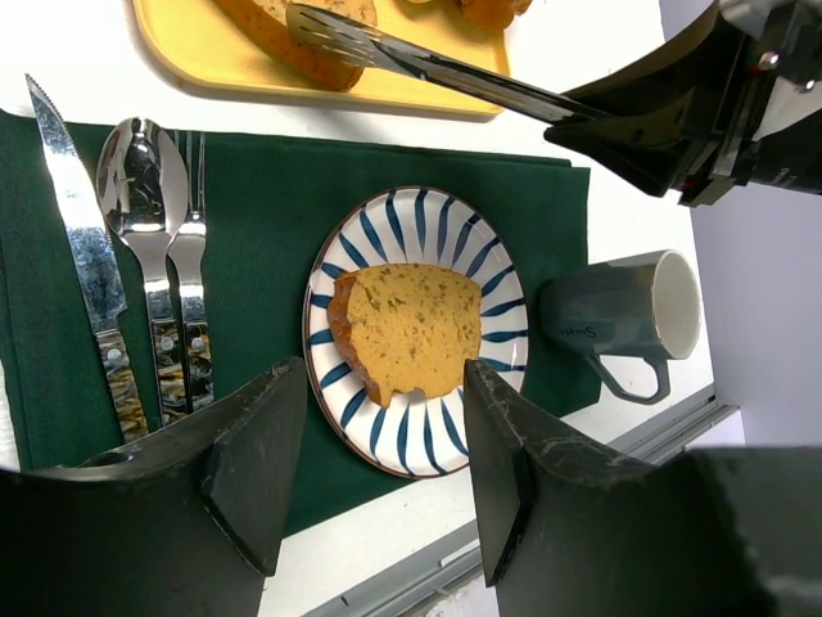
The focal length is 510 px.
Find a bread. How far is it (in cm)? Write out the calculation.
Pixel: (403, 320)
Endpoints: (396, 264), (421, 389)
Apparent size = √((421 − 396)² + (389 − 264)²) = 127 px
Actual size ≈ 8.2 cm
Depth = focal length × actual size ÷ apparent size = 510 × 8.2 ÷ 127 = 32.9 cm
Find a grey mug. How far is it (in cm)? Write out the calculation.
Pixel: (632, 305)
Endpoints: (566, 346), (699, 318)
Apparent size = √((699 − 566)² + (346 − 318)²) = 136 px
Actual size ≈ 10.6 cm
Depth = focal length × actual size ÷ apparent size = 510 × 10.6 ÷ 136 = 39.8 cm
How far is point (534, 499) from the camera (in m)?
0.068
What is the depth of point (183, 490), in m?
0.067
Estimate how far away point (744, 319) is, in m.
0.710
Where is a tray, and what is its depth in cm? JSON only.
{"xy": [181, 31], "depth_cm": 28.2}
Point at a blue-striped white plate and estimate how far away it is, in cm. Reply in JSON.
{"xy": [418, 225], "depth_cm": 36.5}
